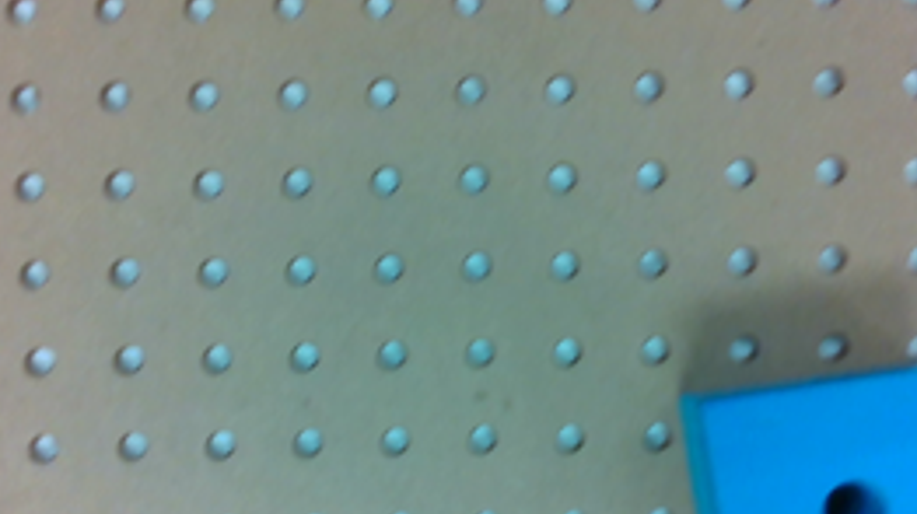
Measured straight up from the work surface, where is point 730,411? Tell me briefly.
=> Its height is 0.030 meters.
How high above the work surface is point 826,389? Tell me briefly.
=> It's 0.030 meters up.
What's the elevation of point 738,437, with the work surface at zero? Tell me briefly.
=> It's 0.030 meters up.
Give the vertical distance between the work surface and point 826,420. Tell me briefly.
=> It's 0.030 meters up.
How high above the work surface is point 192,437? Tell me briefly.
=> Its height is 0.000 meters.
